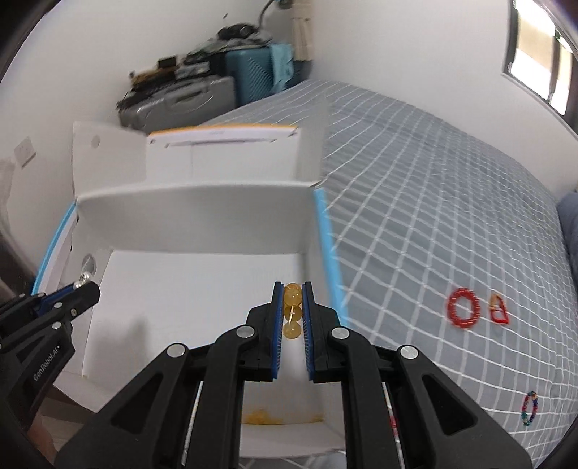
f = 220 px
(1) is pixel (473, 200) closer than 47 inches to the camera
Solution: Yes
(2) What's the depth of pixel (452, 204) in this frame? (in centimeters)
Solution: 45.6 centimeters, roughly.
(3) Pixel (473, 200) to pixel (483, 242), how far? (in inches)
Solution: That's roughly 7.0 inches.
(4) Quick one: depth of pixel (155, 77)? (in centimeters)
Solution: Pixel (155, 77) sits about 55.8 centimeters away.
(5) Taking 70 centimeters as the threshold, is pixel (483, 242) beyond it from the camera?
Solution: No
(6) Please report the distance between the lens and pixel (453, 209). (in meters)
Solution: About 0.444 meters.
